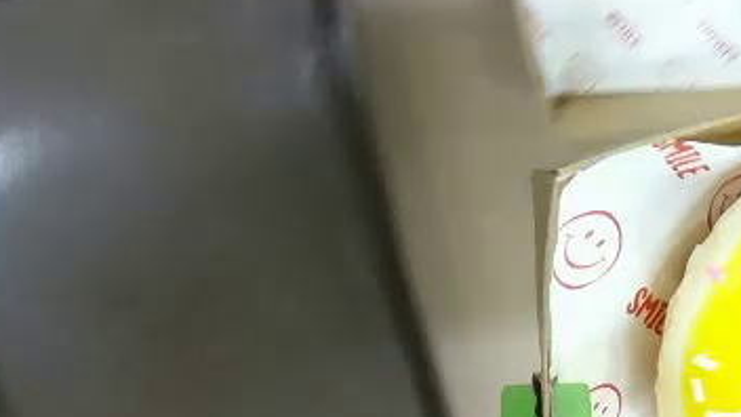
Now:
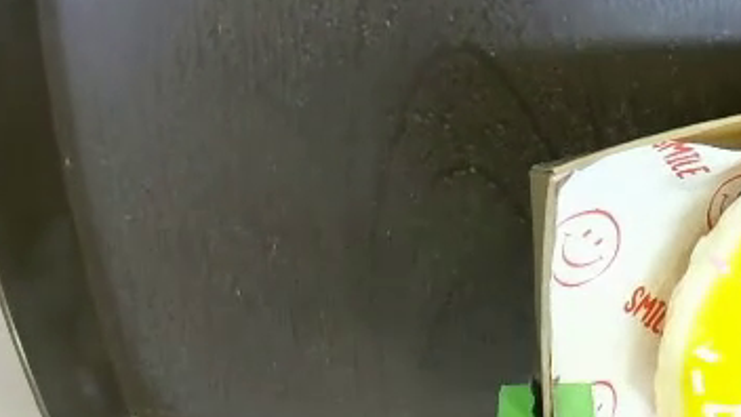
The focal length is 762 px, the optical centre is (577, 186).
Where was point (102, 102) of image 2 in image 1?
out of view
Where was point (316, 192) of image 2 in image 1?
out of view
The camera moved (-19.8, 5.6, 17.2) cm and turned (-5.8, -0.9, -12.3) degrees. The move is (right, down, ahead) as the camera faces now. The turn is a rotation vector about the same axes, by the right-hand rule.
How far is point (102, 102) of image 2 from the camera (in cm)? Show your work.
Match in image 1: out of view, so can't triangulate
Depth ~ 17.7 cm
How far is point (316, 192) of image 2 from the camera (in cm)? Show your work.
Match in image 1: out of view, so can't triangulate
Depth ~ 19.3 cm
